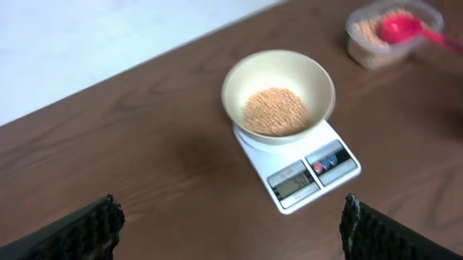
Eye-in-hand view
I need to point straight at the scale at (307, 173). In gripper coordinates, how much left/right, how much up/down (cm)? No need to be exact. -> It's 12 centimetres right and 16 centimetres down in the gripper's frame.
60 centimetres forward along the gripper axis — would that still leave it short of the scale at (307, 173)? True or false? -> False.
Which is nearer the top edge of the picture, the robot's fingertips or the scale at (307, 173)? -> The scale at (307, 173) is nearer the top of the picture than the robot's fingertips.
